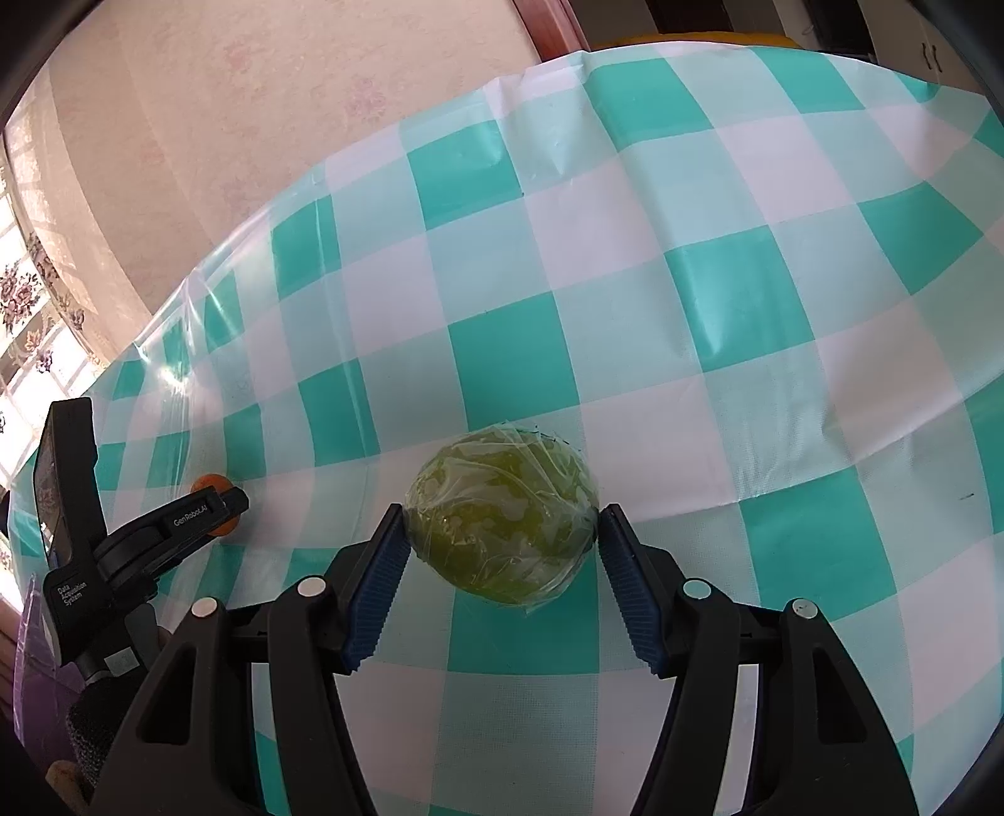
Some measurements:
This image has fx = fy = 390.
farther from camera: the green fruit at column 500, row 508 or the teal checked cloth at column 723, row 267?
The teal checked cloth is further away.
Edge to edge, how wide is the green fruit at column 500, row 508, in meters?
roughly 0.054 m
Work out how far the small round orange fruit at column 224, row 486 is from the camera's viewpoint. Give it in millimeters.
I'd estimate 221 mm.
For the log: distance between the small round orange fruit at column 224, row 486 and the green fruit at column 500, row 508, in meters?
Best guess: 0.236 m.
